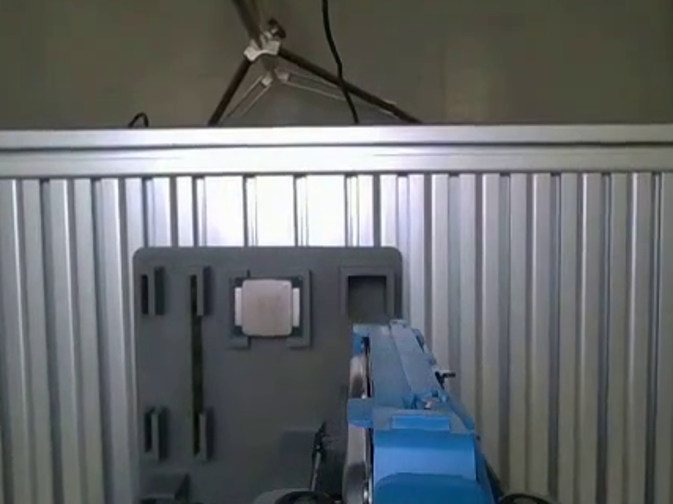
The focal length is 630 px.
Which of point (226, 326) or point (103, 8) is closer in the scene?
point (226, 326)

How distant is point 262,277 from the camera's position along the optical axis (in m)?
0.481

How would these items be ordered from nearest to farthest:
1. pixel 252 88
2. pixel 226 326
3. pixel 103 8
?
pixel 226 326 → pixel 252 88 → pixel 103 8

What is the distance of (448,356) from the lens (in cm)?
48.9

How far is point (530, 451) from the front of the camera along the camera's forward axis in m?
0.491

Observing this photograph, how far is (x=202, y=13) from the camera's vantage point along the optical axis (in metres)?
1.338

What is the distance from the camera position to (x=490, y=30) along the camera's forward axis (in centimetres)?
133.1

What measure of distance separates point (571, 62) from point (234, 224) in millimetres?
1090

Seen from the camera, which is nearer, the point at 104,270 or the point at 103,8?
the point at 104,270

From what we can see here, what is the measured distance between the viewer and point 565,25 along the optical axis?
133.3cm

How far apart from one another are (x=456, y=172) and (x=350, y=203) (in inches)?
3.43

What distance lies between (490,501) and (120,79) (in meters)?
1.375

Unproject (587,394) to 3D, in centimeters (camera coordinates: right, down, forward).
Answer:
(20.0, 11.4, 49.1)

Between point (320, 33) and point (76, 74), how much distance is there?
52.2 centimetres

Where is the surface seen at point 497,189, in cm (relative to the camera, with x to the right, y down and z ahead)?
(12.7, -4.9, 49.4)

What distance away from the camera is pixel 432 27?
1.330 m

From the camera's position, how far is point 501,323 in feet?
1.620

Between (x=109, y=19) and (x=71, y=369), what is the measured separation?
1.065 meters

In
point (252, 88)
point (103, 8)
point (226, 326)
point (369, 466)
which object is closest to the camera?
point (369, 466)

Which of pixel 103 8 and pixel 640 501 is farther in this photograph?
pixel 103 8

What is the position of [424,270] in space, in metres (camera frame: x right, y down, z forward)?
(0.070, 0.015, 0.492)

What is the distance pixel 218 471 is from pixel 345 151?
10.56 inches

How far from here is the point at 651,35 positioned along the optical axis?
133.1 cm
